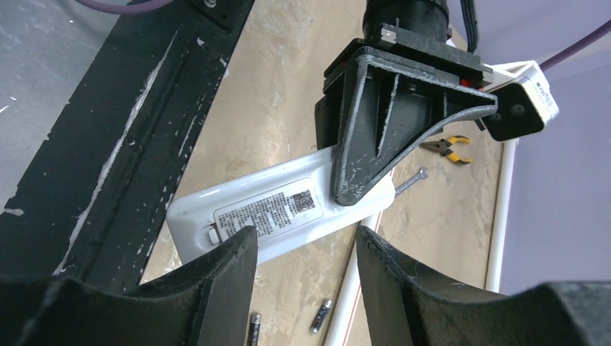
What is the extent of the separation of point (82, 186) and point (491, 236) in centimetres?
72.5

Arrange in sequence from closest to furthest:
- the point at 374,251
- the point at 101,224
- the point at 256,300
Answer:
the point at 374,251 → the point at 101,224 → the point at 256,300

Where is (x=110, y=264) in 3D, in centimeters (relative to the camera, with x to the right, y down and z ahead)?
(-17.3, 7.5, 26.7)

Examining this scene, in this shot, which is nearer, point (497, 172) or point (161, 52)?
point (161, 52)

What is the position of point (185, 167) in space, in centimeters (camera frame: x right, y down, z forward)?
(-12.7, -1.0, 31.5)

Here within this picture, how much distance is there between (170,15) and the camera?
0.324 m

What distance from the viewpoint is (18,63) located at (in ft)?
0.809

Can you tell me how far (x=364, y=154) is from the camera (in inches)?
7.36

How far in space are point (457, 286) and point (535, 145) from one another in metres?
0.879

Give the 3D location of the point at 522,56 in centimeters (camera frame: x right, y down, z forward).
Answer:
(51.4, -29.5, 75.5)

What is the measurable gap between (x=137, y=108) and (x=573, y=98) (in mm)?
926

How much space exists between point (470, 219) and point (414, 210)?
18.7cm

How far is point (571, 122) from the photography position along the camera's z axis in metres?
0.728

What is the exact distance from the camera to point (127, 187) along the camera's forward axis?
28.1cm

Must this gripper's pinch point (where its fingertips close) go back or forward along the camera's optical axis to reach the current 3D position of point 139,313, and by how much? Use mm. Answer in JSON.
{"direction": "back", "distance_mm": 103}

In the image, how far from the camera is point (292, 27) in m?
0.419

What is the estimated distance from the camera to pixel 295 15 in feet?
1.395

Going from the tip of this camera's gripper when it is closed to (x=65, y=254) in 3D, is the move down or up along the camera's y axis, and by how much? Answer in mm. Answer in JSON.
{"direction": "down", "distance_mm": 36}

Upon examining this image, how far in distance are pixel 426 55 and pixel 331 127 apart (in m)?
0.075

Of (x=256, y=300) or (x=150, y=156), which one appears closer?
(x=150, y=156)

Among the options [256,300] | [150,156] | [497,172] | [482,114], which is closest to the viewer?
[482,114]

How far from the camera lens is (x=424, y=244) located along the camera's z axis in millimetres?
528

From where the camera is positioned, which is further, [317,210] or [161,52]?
[161,52]

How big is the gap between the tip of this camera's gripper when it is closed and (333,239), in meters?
0.272

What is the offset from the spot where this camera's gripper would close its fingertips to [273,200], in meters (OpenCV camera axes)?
(-0.019, -0.013, 0.028)

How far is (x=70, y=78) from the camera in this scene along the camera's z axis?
0.872 ft

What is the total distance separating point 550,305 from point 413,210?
0.512m
